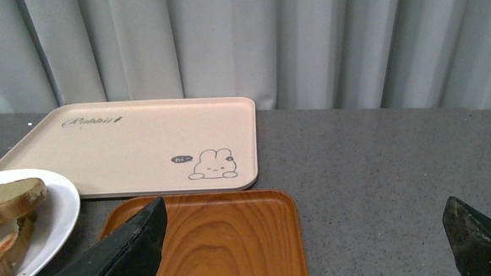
[INFO] the orange tray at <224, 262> sideways distance from gripper: 57 millimetres left
[INFO] axial distance tip to the orange tray: 160 millimetres
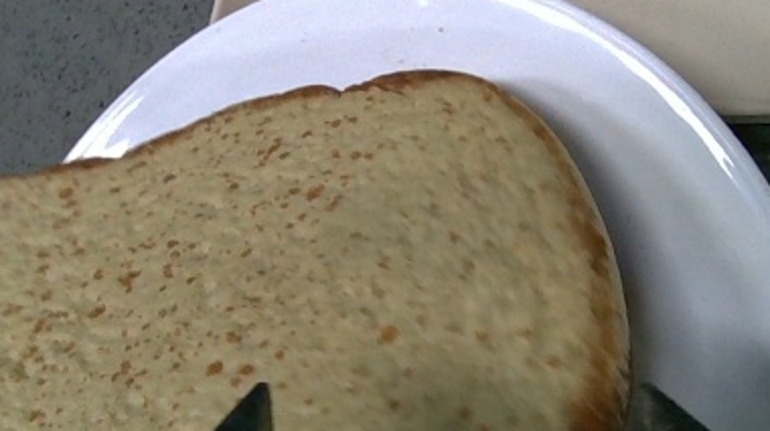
[INFO] the plate at <732, 274> sideways distance from gripper: 54 millimetres right
[INFO] axial distance tip to the plate at <732, 274>: 39 millimetres
